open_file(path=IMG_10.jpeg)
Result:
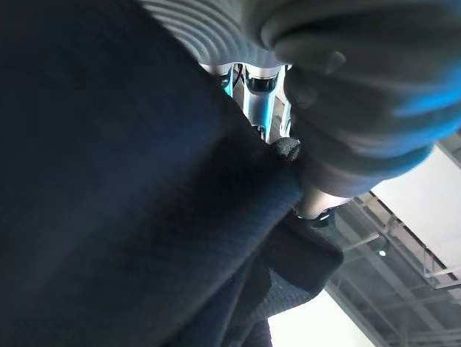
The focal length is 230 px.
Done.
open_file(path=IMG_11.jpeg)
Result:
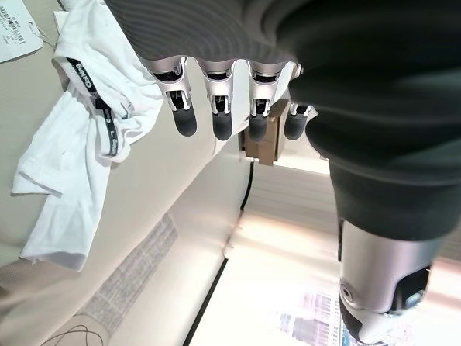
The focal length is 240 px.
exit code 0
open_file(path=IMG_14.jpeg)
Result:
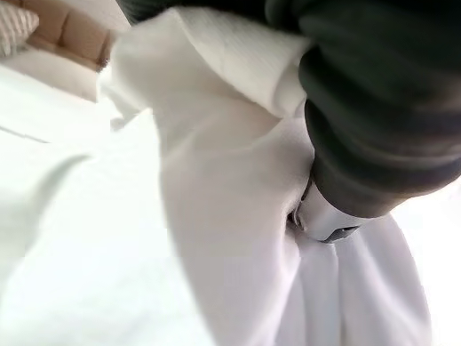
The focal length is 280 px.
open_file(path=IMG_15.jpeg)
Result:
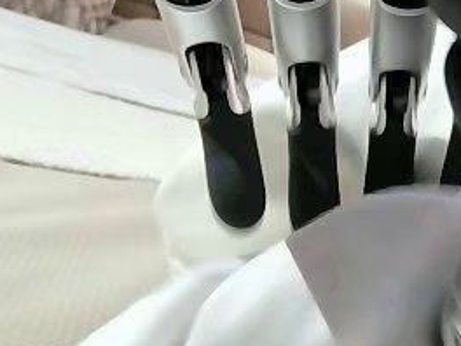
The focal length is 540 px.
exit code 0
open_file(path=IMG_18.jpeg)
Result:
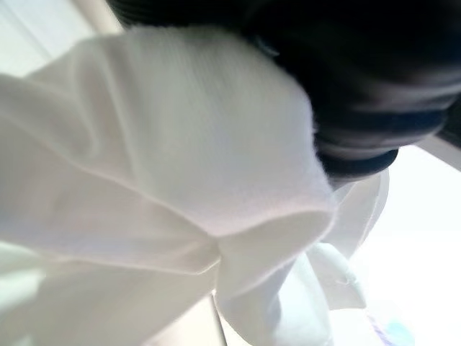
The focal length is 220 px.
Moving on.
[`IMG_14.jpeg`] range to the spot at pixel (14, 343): 8.7 cm
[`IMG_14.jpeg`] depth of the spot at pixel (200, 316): 7.2 cm
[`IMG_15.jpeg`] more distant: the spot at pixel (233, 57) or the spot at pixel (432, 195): The spot at pixel (233, 57)
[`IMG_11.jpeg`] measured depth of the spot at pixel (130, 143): 40.1 cm
